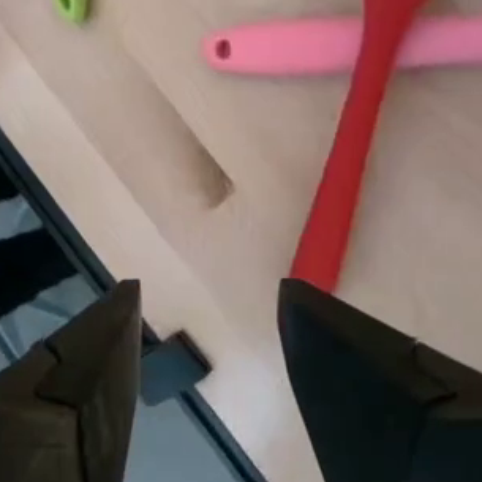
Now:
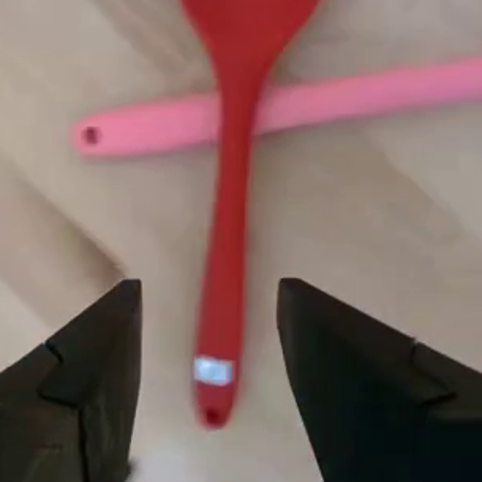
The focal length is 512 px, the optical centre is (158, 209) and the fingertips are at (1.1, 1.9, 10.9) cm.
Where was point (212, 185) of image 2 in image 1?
[338, 116]
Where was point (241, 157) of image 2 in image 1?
[374, 91]
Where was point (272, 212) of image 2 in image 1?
[399, 148]
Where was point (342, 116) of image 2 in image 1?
out of view
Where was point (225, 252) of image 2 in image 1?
[338, 183]
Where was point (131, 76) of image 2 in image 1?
out of view
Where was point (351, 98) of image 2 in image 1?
out of view
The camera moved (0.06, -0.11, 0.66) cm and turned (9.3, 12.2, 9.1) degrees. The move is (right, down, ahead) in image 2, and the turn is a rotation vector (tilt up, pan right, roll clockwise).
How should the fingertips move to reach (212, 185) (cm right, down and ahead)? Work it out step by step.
Same point in image 1: (338, 116)
Lens distortion: small
Without the rotation = (338, 116) rotated by (-9.3, -12.2, -9.1) degrees = (211, 185)
Disparity in x = 211 − 212 = -1 px, too small to triangulate
Depth ≈ 17.1 cm
Right of the camera = (x − centre x) × depth / focal length = (212 − 158) × 17.1 / 512 = 1.8 cm
Down from the camera = (y − centre y) × depth / focal length = (185 − 209) × 17.1 / 512 = -0.8 cm
Offset = (right, down, depth) − fingertips = (1.8, -0.8, 17.1) − (1.1, 1.9, 10.9) = (0.7, -2.7, 6.2) cm
Would the fingertips close on that exact spot? no
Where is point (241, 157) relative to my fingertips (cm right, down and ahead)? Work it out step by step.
Same point in image 1: (374, 91)
Lens distortion: small
Without the rotation = (374, 91) rotated by (-9.3, -12.2, -9.1) degrees = (238, 159)
Disparity in x = 238 − 241 = -3 px, too small to triangulate
Depth ≈ 14.6 cm
Right of the camera = (x − centre x) × depth / focal length = (241 − 158) × 14.6 / 512 = 2.4 cm
Down from the camera = (y − centre y) × depth / focal length = (157 − 209) × 14.6 / 512 = -1.5 cm
Offset = (right, down, depth) − fingertips = (2.4, -1.5, 14.6) − (1.1, 1.9, 10.9) = (1.3, -3.4, 3.7) cm
Would the fingertips close on that exact spot? no
